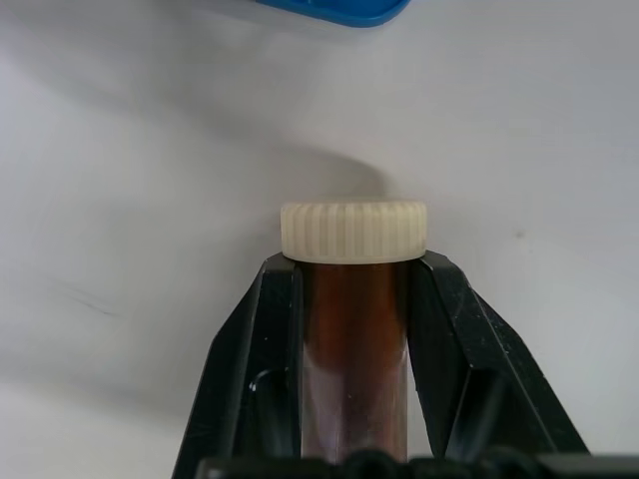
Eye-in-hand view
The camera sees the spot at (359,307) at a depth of 82 mm.
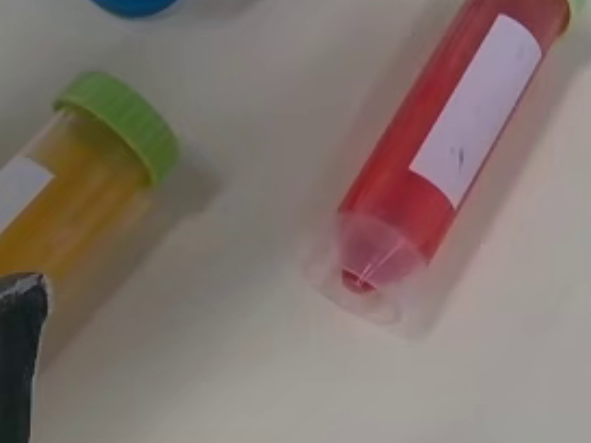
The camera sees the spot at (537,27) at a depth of 254 mm.
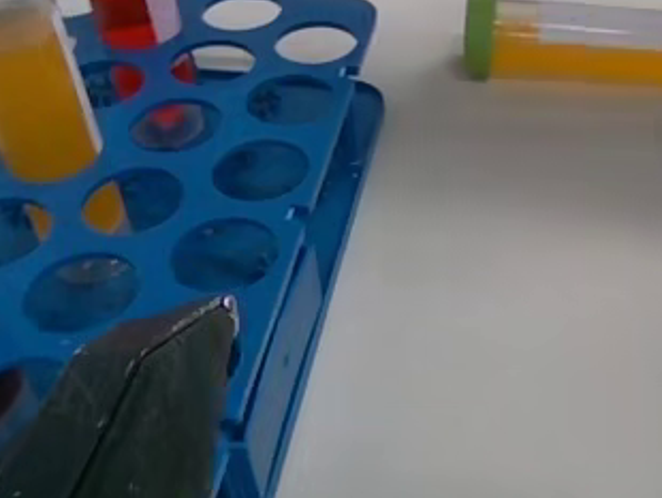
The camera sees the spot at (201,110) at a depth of 276 mm.
